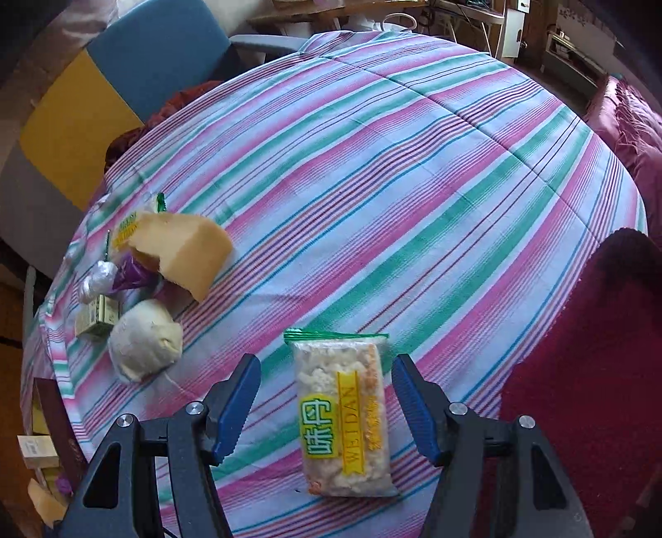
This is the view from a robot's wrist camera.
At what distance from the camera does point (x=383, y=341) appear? Estimated at 143 millimeters.
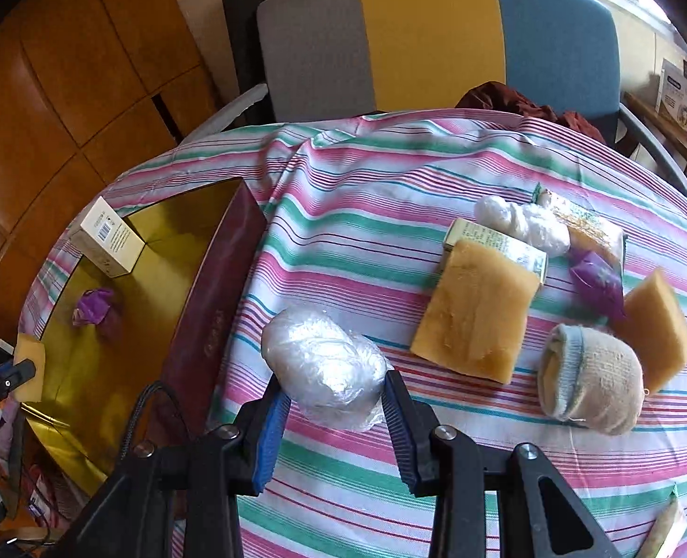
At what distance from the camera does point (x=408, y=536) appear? Estimated at 102 millimeters.
